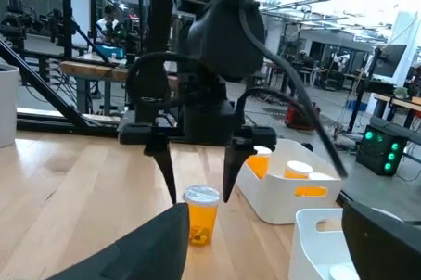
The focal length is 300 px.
How far does the camera sit from the bottle seen at (200, 215)? (Unit: millimeters) Leave out the unit. 369
Q: lateral offset of the bottle seen at (200, 215) from the end effector's fingertips. (Unit: millimeters) Leave out the unit. Count right as positive. -65
